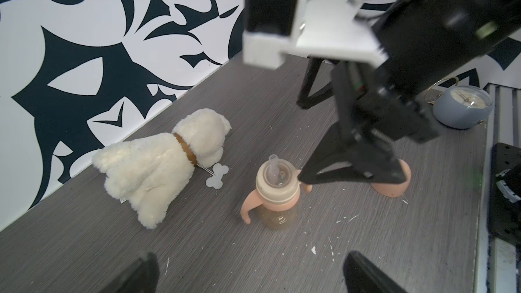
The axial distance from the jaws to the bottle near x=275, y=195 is 14 cm.
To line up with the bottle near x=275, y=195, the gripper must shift right.
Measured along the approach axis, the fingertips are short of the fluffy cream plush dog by 21 cm.
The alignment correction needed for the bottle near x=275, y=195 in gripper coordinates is 4 cm to the right and 7 cm down.
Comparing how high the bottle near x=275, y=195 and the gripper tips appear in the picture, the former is higher.
